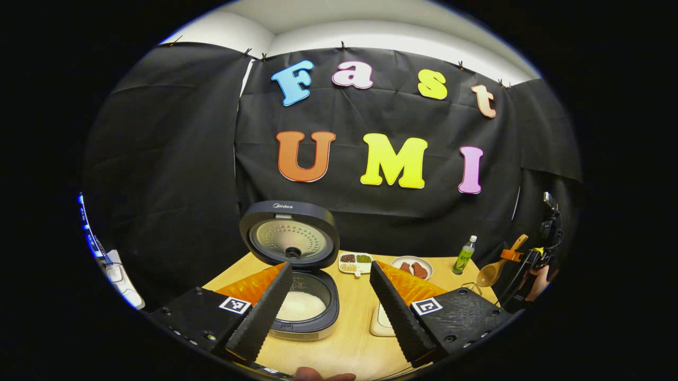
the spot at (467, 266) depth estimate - 21 inches
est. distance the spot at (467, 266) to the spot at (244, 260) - 40 inches
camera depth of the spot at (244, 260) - 24 inches
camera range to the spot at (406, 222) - 33 inches
